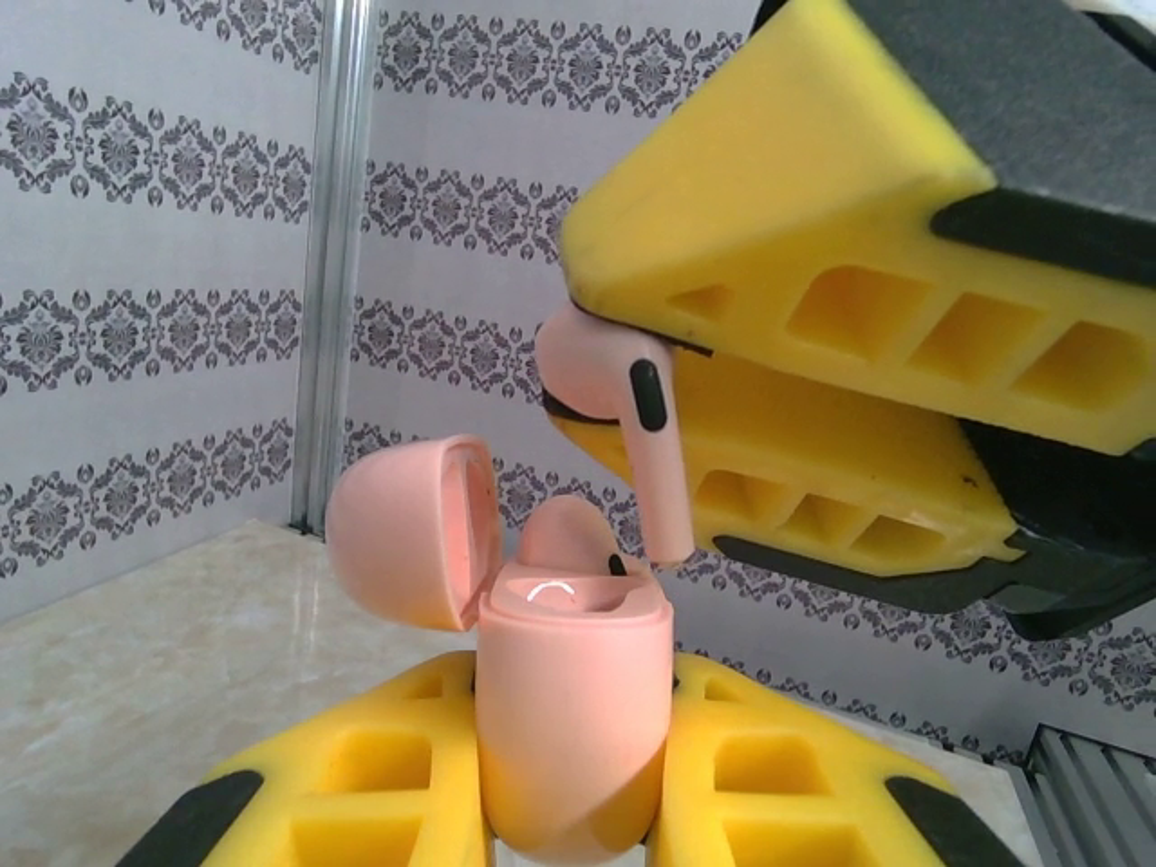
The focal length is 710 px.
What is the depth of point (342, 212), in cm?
70.3
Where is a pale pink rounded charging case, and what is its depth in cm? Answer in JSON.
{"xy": [575, 636], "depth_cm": 6.5}
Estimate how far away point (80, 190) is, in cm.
48.9
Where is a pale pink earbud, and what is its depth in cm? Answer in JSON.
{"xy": [604, 369], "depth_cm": 7.6}
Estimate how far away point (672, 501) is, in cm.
7.6
